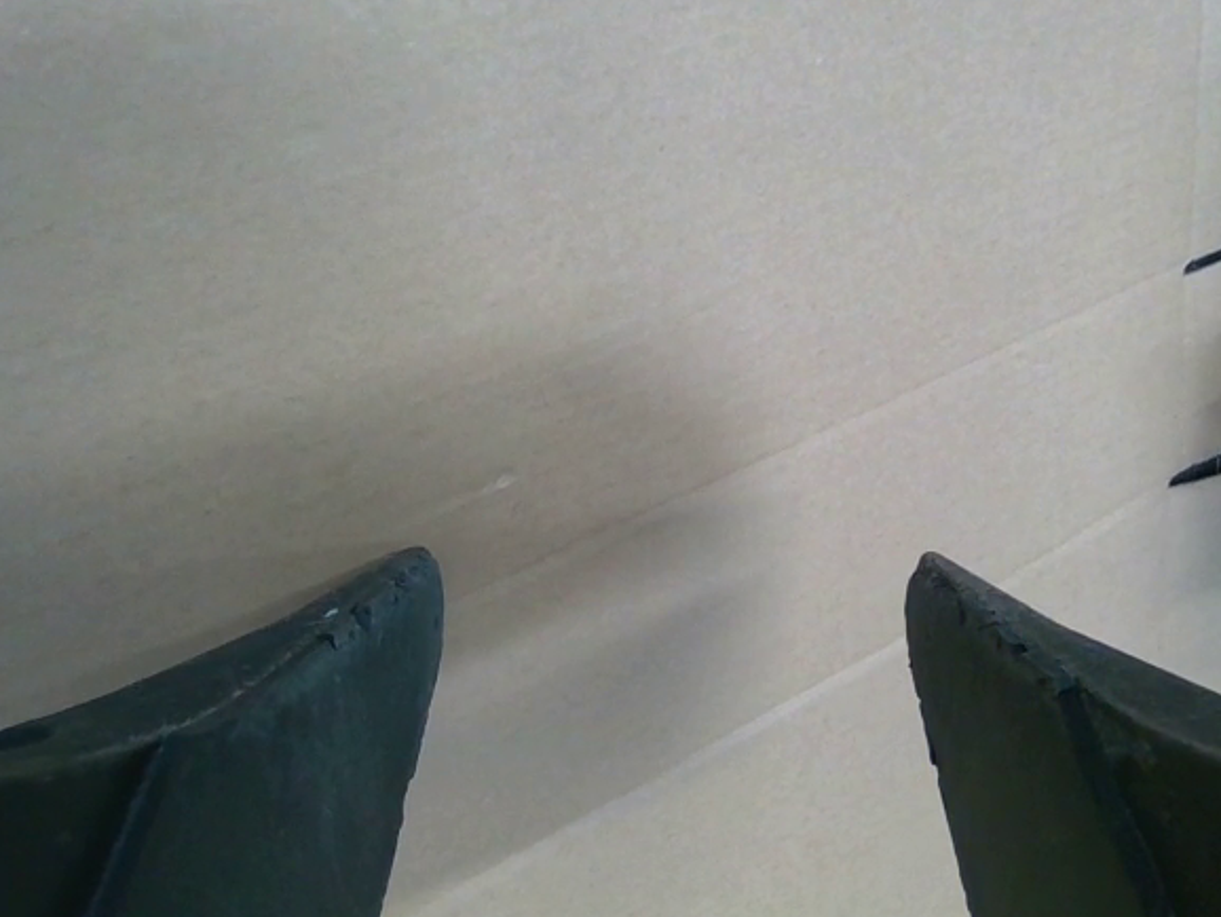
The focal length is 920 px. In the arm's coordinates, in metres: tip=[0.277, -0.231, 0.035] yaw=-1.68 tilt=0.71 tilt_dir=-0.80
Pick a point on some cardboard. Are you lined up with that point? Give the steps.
Cardboard: at (617, 273)
Where the gripper would land, going straight down: (624, 532)
Gap right in the image ≈ -0.001 m
Gap up in the image ≈ 0.046 m
Image right, in the arm's axes = (cos(yaw), sin(yaw)) = (cos(-1.68), sin(-1.68)) = (-0.109, -0.994)
Image up, in the arm's axes = (-sin(yaw), cos(yaw)) = (0.994, -0.109)
Move = gap right × image right + gap up × image up = -0.001 × (-0.109, -0.994) + 0.046 × (0.994, -0.109) = (0.046, -0.004) m
New position = tip + move = (0.277, -0.231) + (0.046, -0.004) = (0.323, -0.235) m
Distance to move = √(0.046² + (-0.004)²) = 0.046 m
Lined up (within 0.02 m)? 0.046 ≥ 0.02, so no
